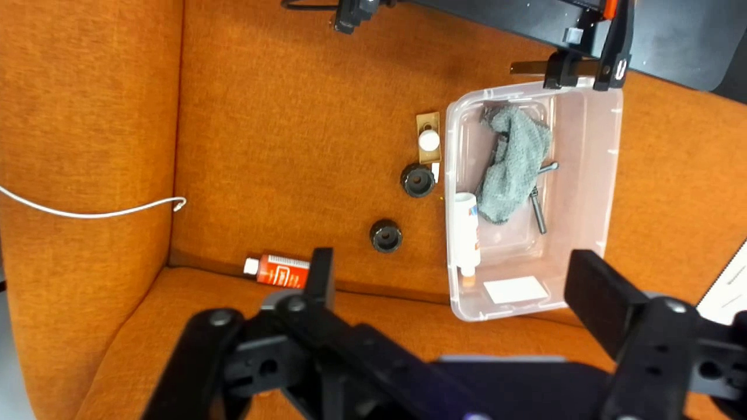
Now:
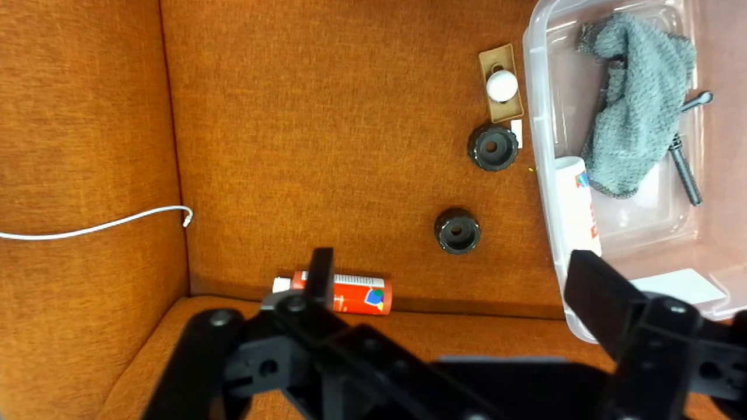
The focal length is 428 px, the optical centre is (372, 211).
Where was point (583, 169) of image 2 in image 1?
[475, 203]
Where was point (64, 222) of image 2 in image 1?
[101, 206]
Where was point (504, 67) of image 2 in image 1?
[432, 127]
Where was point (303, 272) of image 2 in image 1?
[269, 255]
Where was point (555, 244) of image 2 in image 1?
[450, 251]
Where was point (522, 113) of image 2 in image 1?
[440, 159]
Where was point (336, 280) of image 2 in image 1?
[291, 263]
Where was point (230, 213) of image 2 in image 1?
[216, 205]
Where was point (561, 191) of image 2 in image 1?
[457, 217]
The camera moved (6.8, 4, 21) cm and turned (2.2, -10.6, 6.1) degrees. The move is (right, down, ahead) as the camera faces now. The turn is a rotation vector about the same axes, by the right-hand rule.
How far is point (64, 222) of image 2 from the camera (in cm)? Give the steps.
In image 1: (101, 206)
Lens distortion: small
Without the rotation = (101, 206) rotated by (-2.2, 10.6, -6.1) degrees = (203, 244)
Disparity in x = 203 − 64 = 139 px
Pixels from centre = 203 − 372 = -169 px
Depth = (focal length × move right − pixels from centre × move ahead) ÷ disparity = (428 × 6.8 − (-169) × 21) ÷ 139 = (2910.4 − (-3549)) ÷ 139 = 6459.4 ÷ 139 = 46.5 cm
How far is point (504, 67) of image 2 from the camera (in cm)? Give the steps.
In image 1: (432, 127)
Lens distortion: small
Without the rotation = (432, 127) rotated by (-2.2, 10.6, -6.1) degrees = (506, 130)
Disparity in y = 130 − 67 = 63 px
Pixels from centre = 130 − 211 = -81 px
Depth = (focal length × move down − pixels from centre × move ahead) ÷ disparity = (428 × 4 − (-81) × 21) ÷ 63 = (1712 − (-1701)) ÷ 63 = 3413 ÷ 63 = 54.2 cm
